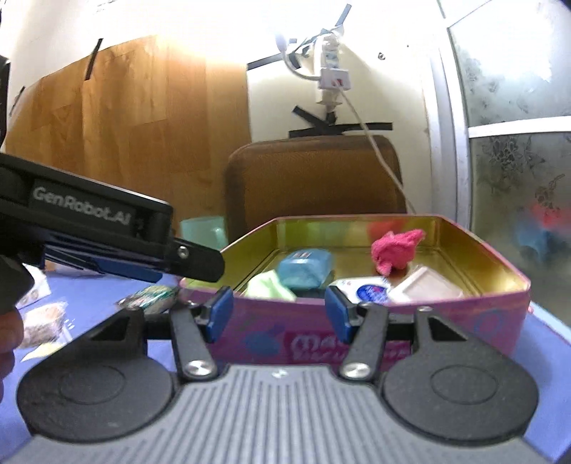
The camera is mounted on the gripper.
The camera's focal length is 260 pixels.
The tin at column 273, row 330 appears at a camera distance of 18.3 centimeters.
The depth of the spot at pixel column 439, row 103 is 46.7 centimeters.
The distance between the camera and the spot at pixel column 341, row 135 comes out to 51.1 centimeters.
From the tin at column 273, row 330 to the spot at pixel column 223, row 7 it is 65.6 centimeters.
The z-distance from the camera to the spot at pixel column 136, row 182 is 52.1 centimeters.
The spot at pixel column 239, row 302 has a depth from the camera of 18.4 centimeters.
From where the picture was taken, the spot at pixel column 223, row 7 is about 44.9 centimeters away.
